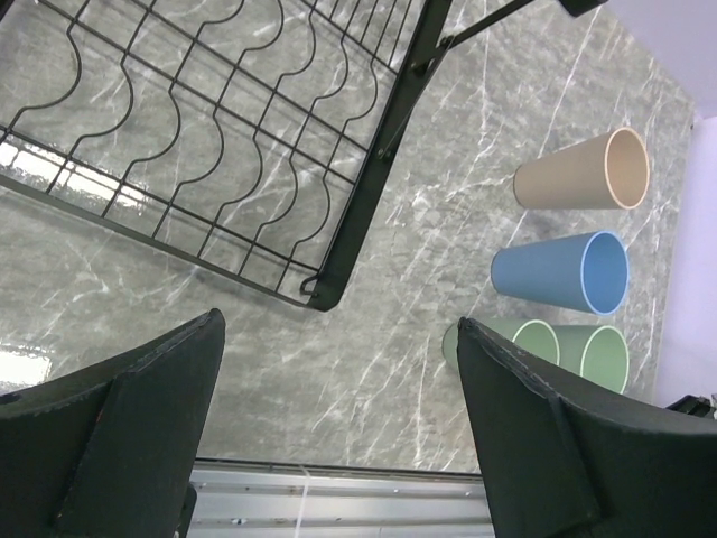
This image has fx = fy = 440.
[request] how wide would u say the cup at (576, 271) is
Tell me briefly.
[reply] The breadth of the cup at (576, 271) is about 72 mm.
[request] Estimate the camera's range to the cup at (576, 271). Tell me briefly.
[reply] The camera sees the cup at (576, 271) at a depth of 429 mm.
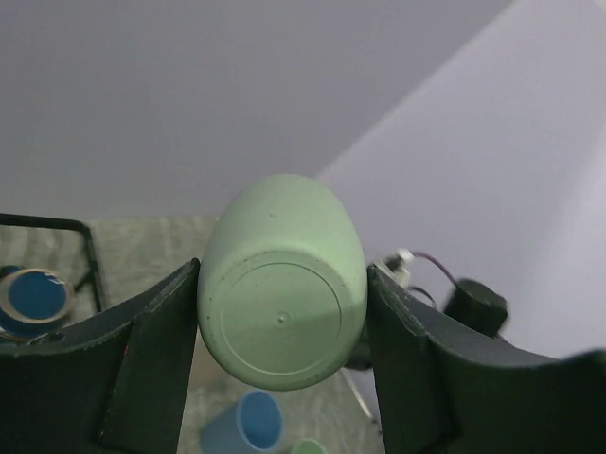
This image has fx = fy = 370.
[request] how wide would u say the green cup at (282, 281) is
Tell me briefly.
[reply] The breadth of the green cup at (282, 281) is about 52 mm.
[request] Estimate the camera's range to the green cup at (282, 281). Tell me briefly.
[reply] The camera sees the green cup at (282, 281) at a depth of 111 mm.
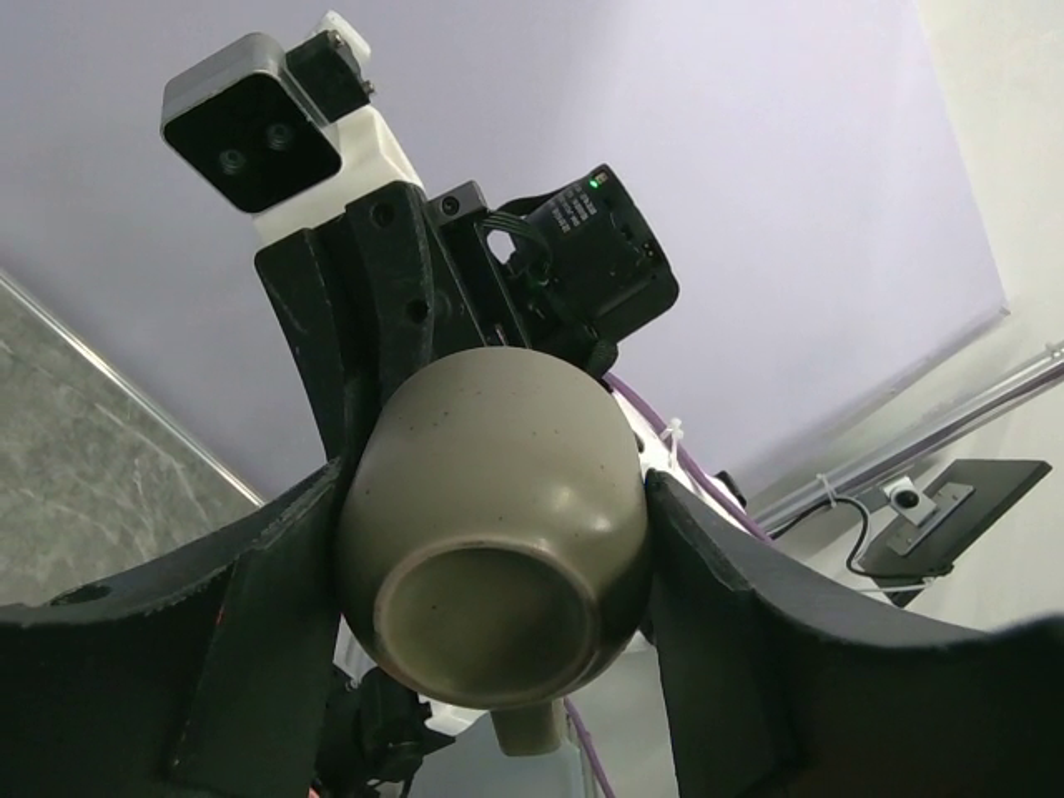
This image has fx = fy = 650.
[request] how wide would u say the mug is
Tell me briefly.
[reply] The breadth of the mug is about 61 mm.
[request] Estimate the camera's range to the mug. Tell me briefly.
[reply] The camera sees the mug at a depth of 103 mm.
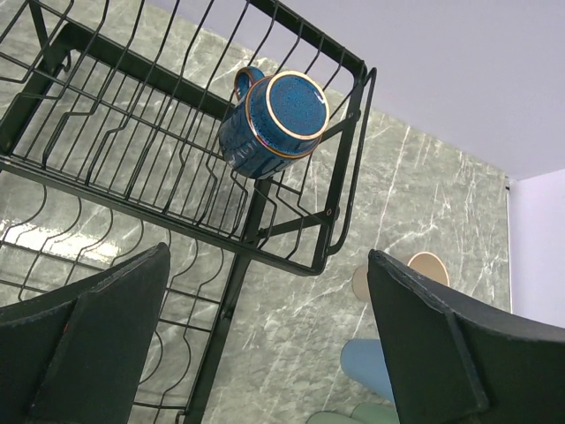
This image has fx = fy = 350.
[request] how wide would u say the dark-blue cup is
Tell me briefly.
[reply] The breadth of the dark-blue cup is about 68 mm.
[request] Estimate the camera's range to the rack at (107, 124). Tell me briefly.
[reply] The camera sees the rack at (107, 124) at a depth of 434 mm.
